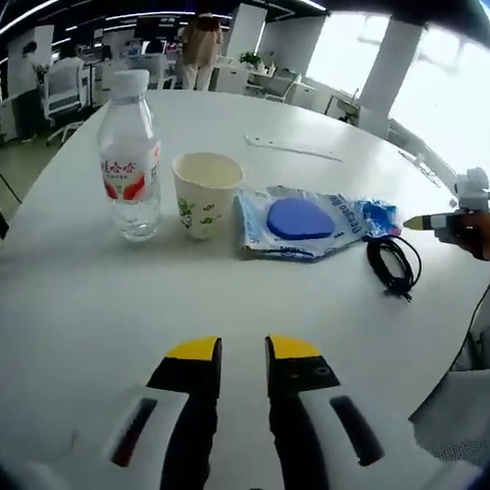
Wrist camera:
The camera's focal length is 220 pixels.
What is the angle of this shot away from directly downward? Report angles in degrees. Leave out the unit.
42
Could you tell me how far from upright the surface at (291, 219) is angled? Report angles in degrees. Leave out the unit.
88
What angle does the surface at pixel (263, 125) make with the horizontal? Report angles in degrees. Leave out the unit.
0
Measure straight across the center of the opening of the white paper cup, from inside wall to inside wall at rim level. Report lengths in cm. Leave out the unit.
6
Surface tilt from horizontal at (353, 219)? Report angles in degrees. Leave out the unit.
27
